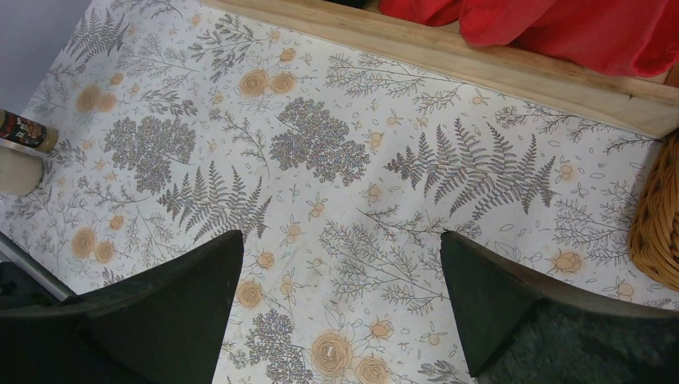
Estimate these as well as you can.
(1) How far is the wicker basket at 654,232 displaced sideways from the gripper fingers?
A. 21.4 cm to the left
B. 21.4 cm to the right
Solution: B
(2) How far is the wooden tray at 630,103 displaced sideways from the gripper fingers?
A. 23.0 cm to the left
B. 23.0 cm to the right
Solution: B
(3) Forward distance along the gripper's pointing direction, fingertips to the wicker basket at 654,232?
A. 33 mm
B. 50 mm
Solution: B
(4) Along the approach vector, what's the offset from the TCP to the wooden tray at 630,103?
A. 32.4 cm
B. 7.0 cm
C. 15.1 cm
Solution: C
